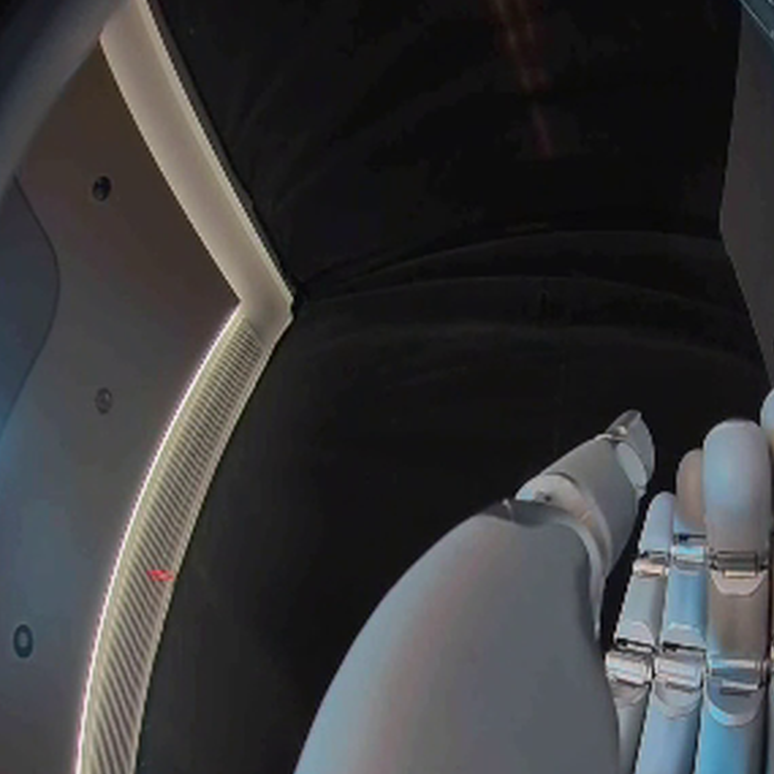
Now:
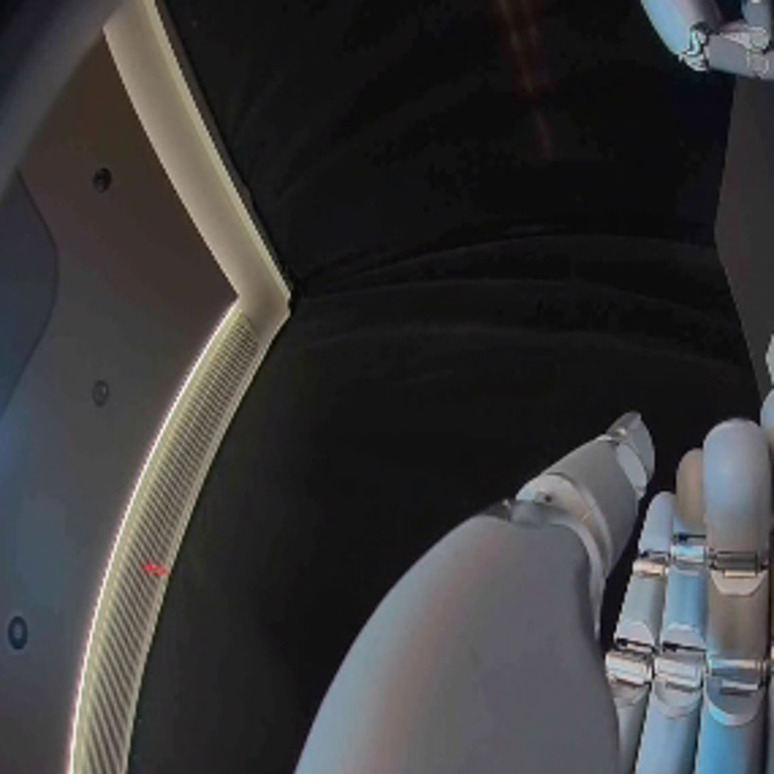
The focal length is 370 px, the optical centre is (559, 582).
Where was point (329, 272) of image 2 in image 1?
[331, 276]
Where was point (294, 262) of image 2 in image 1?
[296, 266]
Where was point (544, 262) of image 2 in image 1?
[547, 259]
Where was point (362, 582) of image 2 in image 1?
[368, 584]
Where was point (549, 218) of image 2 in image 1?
[552, 215]
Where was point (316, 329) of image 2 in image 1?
[319, 333]
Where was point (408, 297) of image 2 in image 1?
[411, 297]
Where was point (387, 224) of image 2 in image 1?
[388, 225]
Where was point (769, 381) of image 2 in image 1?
out of view
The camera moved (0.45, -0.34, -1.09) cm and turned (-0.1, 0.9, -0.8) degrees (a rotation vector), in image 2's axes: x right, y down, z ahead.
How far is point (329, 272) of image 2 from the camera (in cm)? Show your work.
Same point in image 1: (331, 276)
Lens distortion: too large to triangulate
Depth by eye ≈ 116.4 cm
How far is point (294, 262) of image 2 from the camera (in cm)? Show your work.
Same point in image 1: (296, 266)
Lens distortion: too large to triangulate
Depth by eye ≈ 112.8 cm
